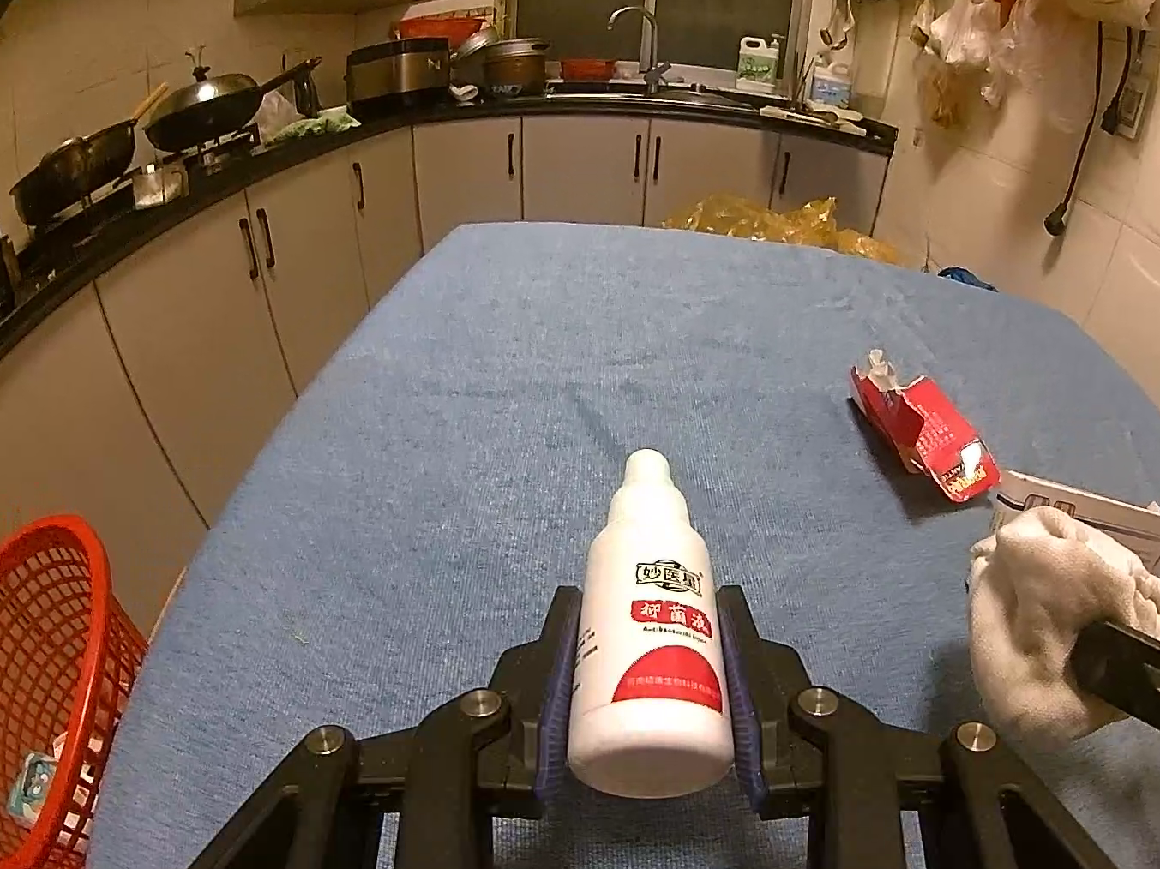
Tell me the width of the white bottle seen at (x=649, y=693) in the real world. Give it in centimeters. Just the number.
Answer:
2.7
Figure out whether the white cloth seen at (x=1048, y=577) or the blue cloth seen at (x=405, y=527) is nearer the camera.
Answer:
white cloth
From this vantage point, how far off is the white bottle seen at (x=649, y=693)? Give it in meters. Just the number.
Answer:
0.081
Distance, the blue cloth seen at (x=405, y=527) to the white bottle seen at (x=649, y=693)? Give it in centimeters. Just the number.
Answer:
13.2
